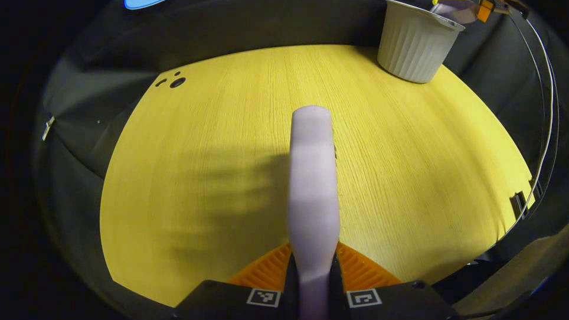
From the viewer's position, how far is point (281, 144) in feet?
0.99

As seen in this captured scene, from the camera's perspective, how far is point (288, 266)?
106 mm

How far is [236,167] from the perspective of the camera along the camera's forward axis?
0.29 m

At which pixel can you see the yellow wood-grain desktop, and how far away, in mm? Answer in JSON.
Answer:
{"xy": [229, 136], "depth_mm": 321}

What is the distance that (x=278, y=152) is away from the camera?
0.967 feet

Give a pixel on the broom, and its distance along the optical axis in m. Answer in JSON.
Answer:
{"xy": [312, 178], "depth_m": 0.120}

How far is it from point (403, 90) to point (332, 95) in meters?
0.20

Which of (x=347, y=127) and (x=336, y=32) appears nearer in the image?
(x=347, y=127)

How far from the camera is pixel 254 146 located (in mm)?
305

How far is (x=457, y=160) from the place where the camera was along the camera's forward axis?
25.2 centimetres

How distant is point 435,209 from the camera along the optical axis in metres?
0.21

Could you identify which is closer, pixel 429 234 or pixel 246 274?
pixel 246 274

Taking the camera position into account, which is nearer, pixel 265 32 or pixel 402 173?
pixel 402 173

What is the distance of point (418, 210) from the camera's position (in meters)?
0.22

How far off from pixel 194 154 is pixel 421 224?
0.39 metres

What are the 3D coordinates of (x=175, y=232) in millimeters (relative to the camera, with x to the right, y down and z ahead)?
(-171, 123, 235)

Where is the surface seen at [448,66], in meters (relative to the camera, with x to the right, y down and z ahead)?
(0.670, -0.458, 0.467)

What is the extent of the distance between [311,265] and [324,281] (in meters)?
0.02

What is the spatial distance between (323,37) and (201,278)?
72.1 centimetres
